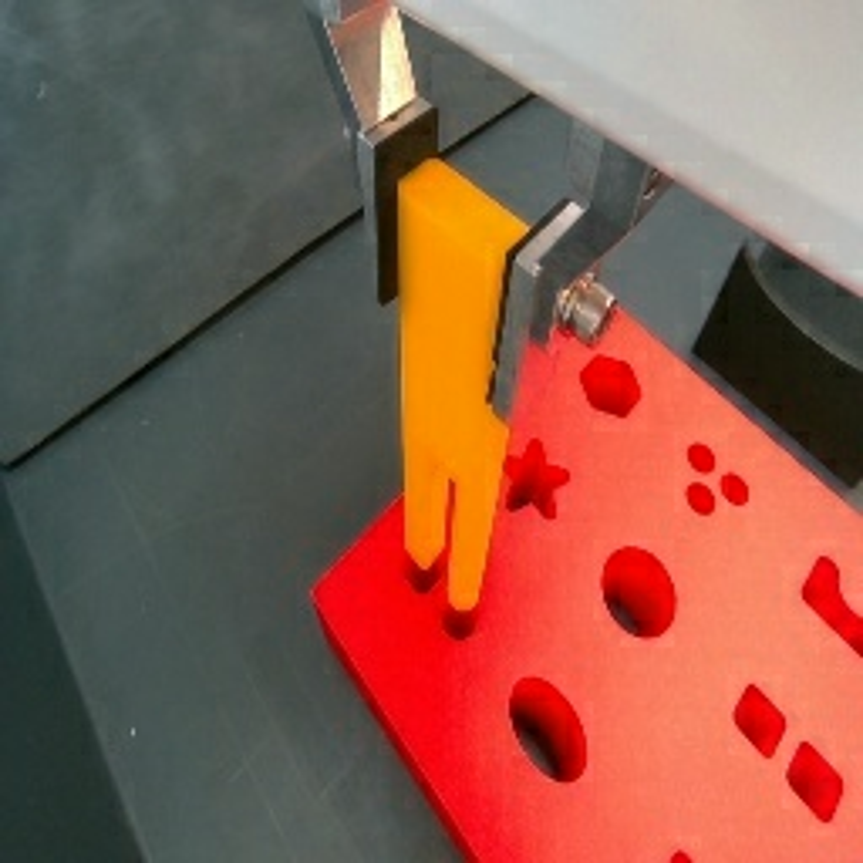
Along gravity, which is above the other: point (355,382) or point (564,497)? point (564,497)
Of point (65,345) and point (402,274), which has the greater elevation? point (402,274)
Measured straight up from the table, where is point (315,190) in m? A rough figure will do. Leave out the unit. 0.03
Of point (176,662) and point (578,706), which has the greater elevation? point (578,706)
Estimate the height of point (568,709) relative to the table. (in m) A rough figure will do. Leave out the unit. 0.04
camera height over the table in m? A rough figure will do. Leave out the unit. 0.29
